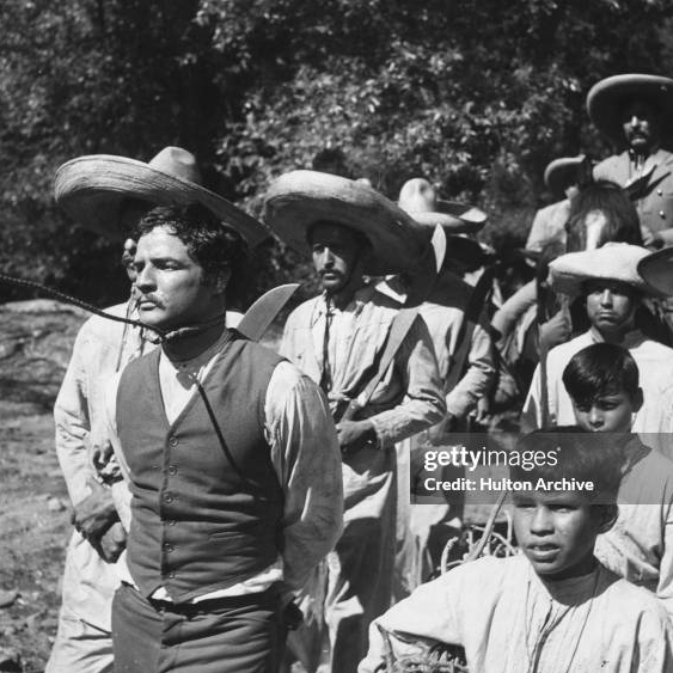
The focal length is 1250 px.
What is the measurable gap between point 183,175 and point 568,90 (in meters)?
7.69

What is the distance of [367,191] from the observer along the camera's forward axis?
4699mm

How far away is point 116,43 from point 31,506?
20.8 feet

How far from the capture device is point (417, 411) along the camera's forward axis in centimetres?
468

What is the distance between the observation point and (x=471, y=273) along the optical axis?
773 centimetres

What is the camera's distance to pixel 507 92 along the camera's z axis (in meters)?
10.6

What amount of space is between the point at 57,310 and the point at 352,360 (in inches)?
367

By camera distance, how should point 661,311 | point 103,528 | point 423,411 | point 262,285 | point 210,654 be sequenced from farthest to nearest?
1. point 262,285
2. point 661,311
3. point 423,411
4. point 103,528
5. point 210,654

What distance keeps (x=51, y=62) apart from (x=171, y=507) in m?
10.4

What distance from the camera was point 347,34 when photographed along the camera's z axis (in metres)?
10.9

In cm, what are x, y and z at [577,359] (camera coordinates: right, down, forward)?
(84, 8, 433)

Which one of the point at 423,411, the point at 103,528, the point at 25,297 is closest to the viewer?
the point at 103,528

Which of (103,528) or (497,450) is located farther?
(497,450)

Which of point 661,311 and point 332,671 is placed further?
point 661,311

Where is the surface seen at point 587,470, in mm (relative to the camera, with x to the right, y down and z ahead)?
(686, 366, 3397)

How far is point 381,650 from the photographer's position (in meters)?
3.09

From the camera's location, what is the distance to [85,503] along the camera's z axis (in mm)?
3946

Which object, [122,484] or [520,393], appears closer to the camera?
[122,484]

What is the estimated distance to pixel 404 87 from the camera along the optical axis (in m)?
10.3

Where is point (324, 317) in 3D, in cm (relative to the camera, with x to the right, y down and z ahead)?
(-5, -8, 492)

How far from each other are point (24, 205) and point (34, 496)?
5.93m

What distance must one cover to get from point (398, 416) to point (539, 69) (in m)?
7.35

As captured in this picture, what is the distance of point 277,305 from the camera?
4245 millimetres
